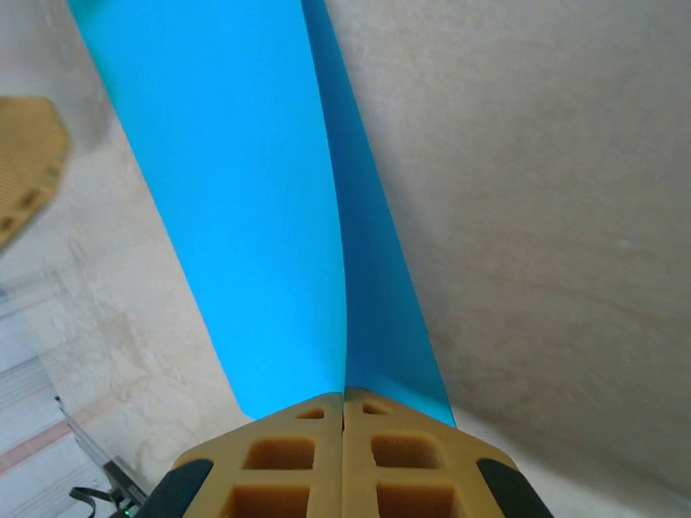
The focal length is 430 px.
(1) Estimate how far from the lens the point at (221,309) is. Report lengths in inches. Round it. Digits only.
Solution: 6
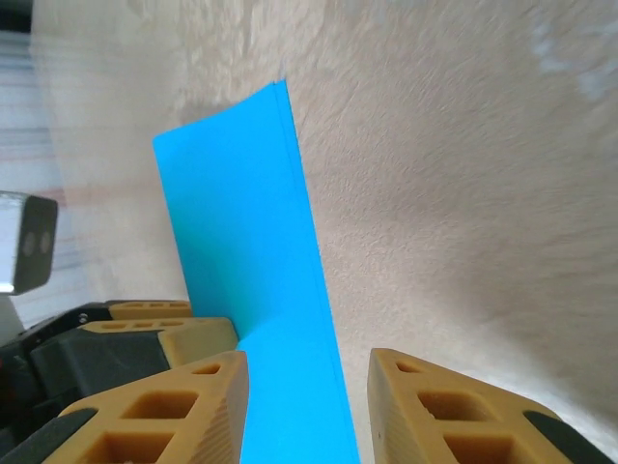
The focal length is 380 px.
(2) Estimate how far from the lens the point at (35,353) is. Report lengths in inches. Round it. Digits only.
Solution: 6
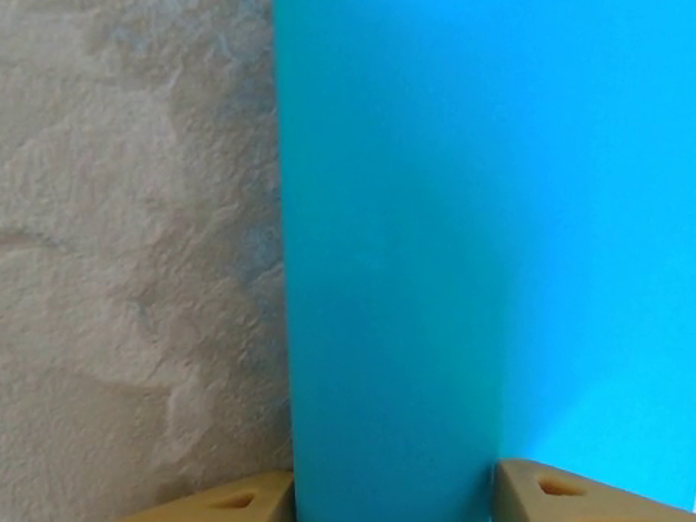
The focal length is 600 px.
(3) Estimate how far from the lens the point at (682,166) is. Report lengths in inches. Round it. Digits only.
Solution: 4
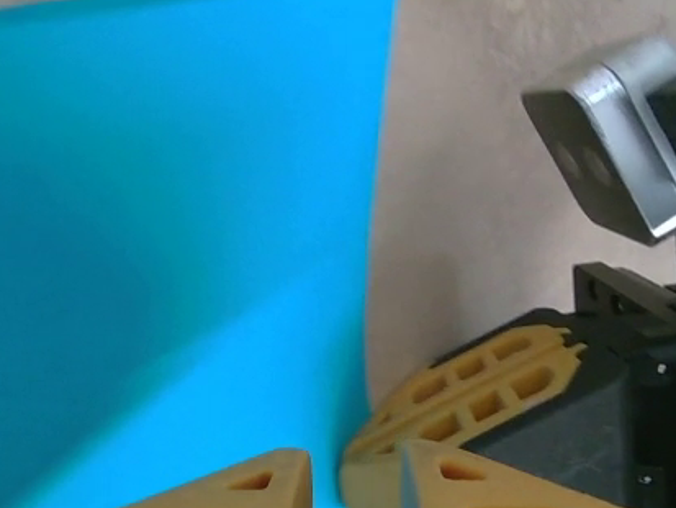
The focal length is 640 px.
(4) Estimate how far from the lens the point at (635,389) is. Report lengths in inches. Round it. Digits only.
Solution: 5
